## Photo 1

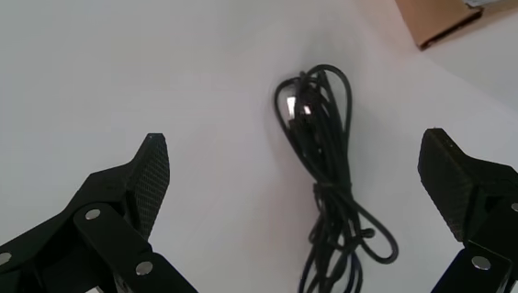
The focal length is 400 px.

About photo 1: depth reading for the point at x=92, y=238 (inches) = 4
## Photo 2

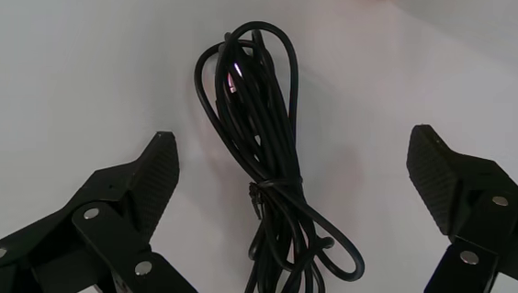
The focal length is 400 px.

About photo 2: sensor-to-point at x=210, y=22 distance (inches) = 6
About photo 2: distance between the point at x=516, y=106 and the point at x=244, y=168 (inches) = 6
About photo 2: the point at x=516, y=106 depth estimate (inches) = 8
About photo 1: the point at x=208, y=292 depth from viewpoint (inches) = 8
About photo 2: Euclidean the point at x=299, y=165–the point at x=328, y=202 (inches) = 1
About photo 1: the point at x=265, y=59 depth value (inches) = 8
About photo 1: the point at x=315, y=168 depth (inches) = 8
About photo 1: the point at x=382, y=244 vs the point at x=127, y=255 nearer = point at x=127, y=255
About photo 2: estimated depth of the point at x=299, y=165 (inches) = 6
